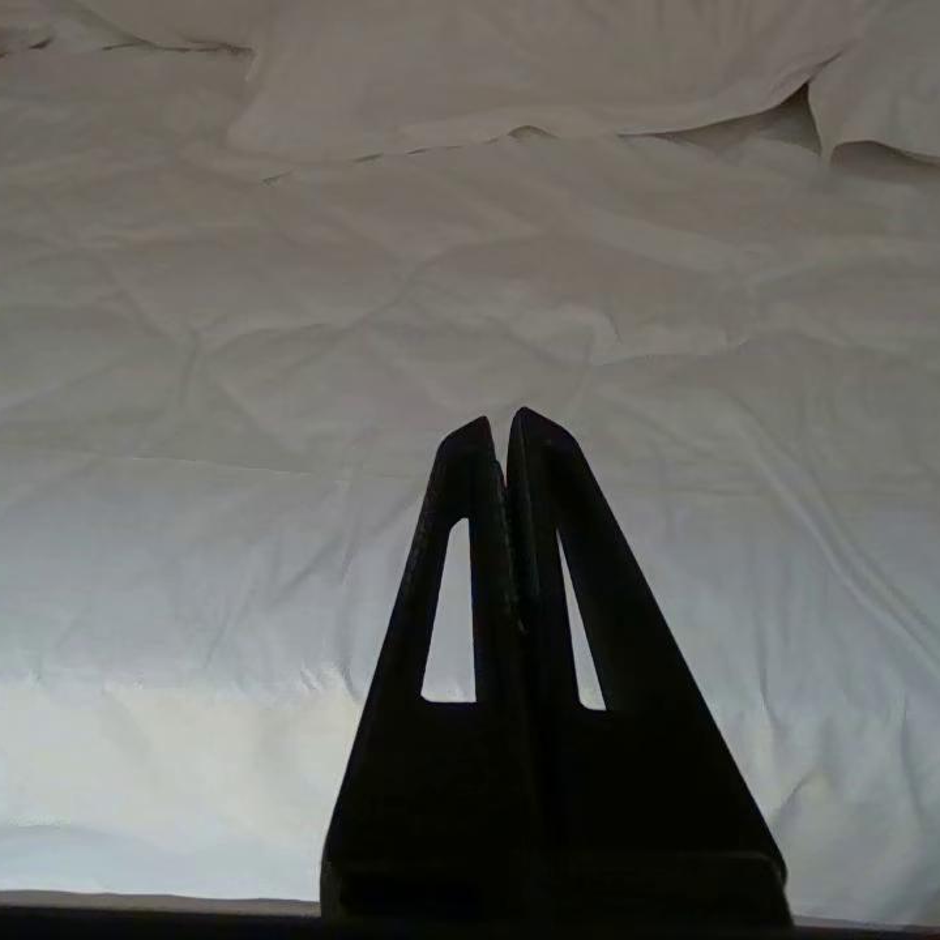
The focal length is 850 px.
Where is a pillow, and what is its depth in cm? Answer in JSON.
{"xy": [388, 76], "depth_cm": 90.3}
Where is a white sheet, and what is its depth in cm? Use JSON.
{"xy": [16, 432], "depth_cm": 60.2}
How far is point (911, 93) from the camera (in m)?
0.782
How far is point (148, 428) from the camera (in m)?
0.603
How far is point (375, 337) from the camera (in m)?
0.675
